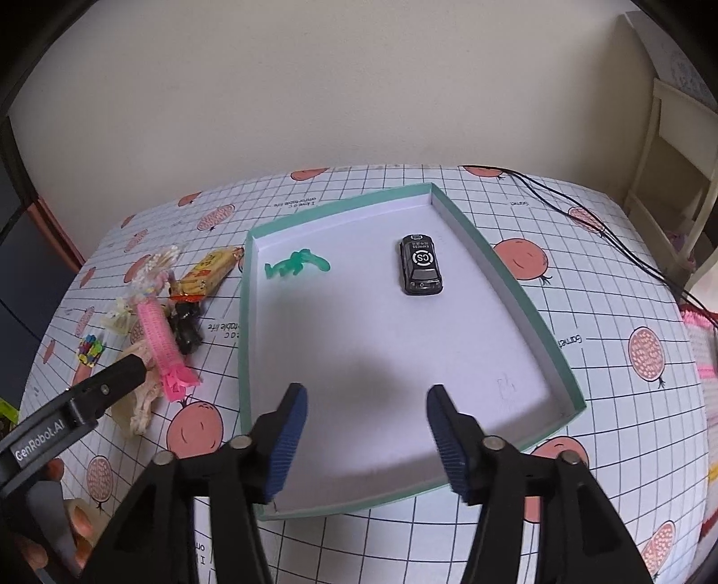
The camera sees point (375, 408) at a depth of 19.1cm.
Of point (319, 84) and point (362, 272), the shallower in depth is point (362, 272).
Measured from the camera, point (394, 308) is 23.7cm away.
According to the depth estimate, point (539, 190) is 32.4cm from the camera.
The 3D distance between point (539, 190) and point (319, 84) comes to 39.2cm.
